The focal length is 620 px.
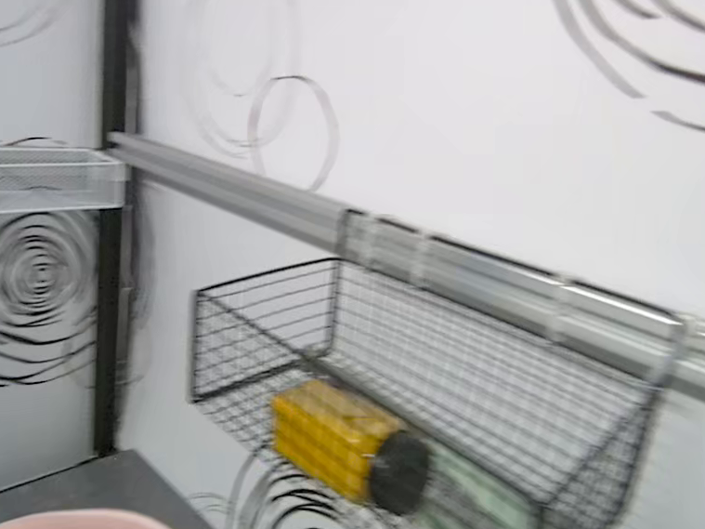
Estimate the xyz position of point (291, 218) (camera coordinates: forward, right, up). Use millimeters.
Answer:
(568, -58, 38)

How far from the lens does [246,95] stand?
65.6 cm

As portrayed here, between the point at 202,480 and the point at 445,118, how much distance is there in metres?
0.54

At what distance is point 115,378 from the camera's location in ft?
2.89

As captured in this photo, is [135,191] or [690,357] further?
[135,191]

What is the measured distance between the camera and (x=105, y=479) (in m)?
0.80

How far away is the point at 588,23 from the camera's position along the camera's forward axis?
42.1 centimetres

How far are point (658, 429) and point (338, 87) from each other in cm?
35.8

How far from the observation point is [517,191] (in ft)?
1.53

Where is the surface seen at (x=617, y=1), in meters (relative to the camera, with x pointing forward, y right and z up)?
(0.409, 0.161, 0.151)

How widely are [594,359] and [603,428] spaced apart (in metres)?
0.05

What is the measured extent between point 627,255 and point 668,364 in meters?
0.07

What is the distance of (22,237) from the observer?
0.75 meters

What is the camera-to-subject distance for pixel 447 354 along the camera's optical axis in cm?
49.6

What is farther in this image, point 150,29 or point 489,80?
point 150,29

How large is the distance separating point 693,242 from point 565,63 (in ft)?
0.44

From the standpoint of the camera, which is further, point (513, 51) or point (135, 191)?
point (135, 191)

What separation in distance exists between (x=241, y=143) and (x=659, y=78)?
41.0 centimetres

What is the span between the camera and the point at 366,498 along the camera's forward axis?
0.35 m

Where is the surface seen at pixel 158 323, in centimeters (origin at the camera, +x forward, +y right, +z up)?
(83.5, -27.0, -7.6)

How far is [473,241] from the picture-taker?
493 mm

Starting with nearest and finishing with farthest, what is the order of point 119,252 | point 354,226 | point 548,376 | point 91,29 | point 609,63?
1. point 609,63
2. point 548,376
3. point 354,226
4. point 91,29
5. point 119,252

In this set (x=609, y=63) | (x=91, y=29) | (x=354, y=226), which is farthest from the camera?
(x=91, y=29)
